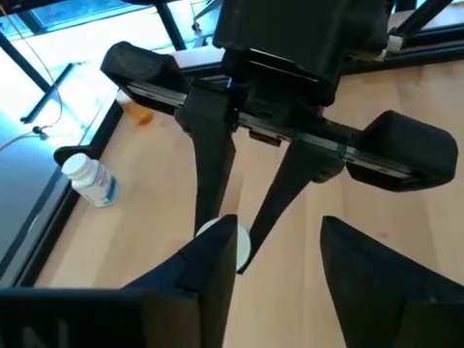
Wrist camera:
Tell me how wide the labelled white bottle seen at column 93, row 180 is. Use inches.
I'd say 2.1 in.
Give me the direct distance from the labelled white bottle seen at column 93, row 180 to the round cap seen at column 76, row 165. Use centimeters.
They're about 3.1 cm apart.
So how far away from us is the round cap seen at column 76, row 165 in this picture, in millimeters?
457 mm or so.
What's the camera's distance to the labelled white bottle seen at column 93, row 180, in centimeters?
Roughly 46.5 cm from the viewpoint.
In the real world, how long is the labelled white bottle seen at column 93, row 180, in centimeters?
About 9.3 cm.
